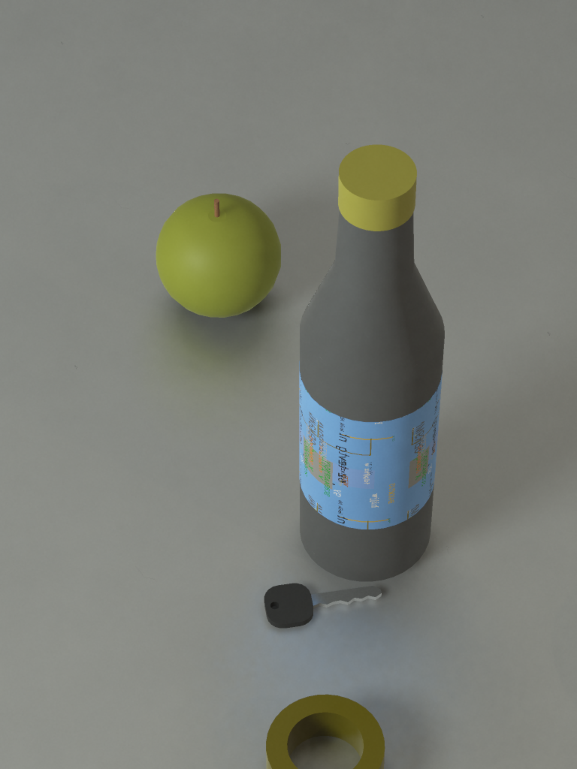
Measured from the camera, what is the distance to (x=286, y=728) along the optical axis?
1006 millimetres

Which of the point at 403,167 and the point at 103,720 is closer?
the point at 403,167

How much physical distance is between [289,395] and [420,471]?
133mm

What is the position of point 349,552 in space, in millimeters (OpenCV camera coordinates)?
(27, 74, 1060)

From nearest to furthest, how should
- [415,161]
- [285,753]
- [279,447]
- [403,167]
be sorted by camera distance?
[403,167] < [285,753] < [279,447] < [415,161]

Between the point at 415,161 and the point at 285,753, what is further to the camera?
the point at 415,161

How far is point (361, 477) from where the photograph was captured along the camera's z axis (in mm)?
1016

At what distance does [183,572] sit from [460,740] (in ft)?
0.489

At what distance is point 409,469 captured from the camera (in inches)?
40.18

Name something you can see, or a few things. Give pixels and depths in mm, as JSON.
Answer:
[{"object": "bottle", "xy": [370, 381], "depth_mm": 968}]

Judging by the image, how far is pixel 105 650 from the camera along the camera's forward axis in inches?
41.47

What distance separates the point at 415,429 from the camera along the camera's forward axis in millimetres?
1001

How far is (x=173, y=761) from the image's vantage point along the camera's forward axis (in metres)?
1.017

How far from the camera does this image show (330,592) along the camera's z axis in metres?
1.069

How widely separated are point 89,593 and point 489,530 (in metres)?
0.184

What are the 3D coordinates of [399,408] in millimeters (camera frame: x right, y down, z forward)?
(46, 10, 984)

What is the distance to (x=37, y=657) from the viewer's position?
1.051 metres

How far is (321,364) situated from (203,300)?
183mm
